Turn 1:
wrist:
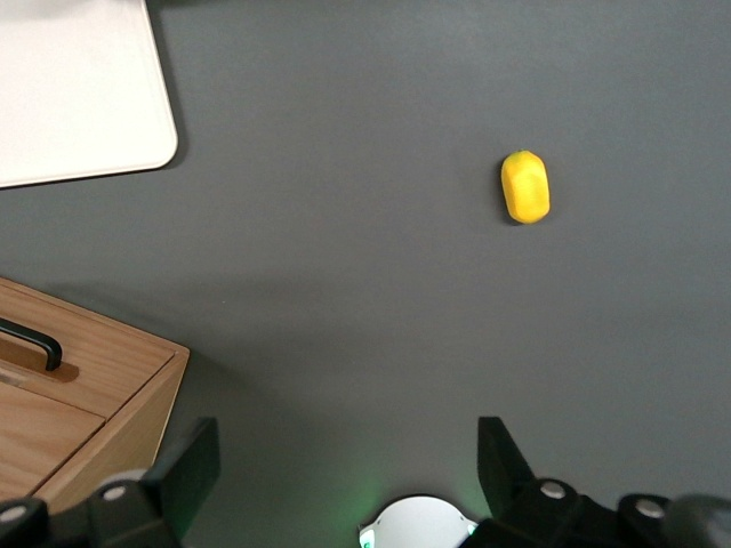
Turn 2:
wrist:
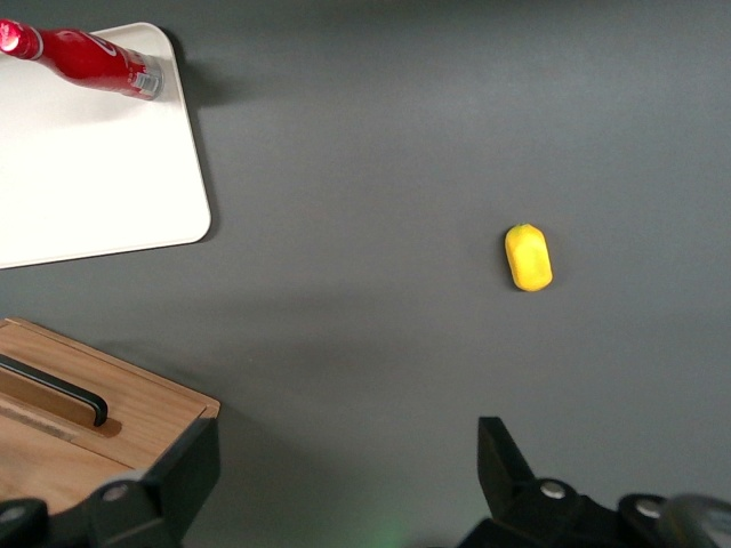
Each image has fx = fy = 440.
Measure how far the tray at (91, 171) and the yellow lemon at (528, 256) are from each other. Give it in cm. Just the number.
56.6
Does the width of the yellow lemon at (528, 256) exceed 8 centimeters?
No
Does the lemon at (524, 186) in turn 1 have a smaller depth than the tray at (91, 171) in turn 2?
Yes
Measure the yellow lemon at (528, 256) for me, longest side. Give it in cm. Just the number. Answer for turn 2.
8.1
